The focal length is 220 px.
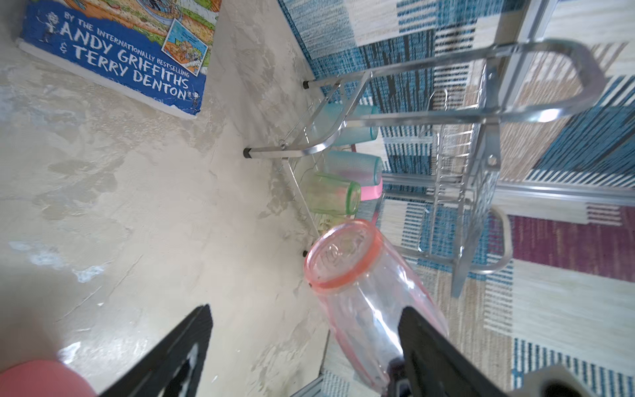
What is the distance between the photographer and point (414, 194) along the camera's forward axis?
0.877 meters

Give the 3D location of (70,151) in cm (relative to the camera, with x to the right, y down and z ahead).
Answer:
(-20.9, -3.4, 19.8)

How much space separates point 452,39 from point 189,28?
444mm

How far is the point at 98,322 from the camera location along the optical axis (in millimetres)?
229

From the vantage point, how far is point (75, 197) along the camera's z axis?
0.670ft

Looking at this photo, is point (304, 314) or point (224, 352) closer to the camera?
point (224, 352)

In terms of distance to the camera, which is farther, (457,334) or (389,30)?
(457,334)

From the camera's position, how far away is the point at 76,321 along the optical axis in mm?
214

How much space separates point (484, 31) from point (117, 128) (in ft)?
1.845

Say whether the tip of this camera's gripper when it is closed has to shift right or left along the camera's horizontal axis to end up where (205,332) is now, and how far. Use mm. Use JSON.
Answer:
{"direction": "left", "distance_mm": 39}

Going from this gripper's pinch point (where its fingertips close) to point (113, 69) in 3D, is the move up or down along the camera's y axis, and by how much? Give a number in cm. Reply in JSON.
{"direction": "up", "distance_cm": 15.2}

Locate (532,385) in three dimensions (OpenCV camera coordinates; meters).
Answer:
(0.159, 0.126, 0.155)

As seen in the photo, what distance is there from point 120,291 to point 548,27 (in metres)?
0.682

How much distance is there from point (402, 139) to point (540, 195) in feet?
1.486

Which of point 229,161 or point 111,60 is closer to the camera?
point 111,60

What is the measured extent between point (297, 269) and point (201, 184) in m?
0.333

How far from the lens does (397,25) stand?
41.7cm

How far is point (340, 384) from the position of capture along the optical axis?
0.768 metres

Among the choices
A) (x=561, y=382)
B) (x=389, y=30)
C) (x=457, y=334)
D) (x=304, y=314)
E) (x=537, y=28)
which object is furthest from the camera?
(x=457, y=334)

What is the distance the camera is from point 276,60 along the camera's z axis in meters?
0.413

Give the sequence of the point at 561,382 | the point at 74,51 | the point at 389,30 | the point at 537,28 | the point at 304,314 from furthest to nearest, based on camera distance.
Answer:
the point at 304,314, the point at 389,30, the point at 537,28, the point at 74,51, the point at 561,382

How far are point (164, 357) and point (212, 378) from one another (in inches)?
15.56

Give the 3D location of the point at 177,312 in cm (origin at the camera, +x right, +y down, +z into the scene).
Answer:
(-17.1, 15.2, 29.9)

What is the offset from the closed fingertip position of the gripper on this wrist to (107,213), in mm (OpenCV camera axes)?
(-199, -30, 131)

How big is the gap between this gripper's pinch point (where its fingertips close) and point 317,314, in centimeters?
66.6

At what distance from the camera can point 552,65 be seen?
394 millimetres

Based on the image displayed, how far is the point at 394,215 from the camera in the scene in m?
0.885
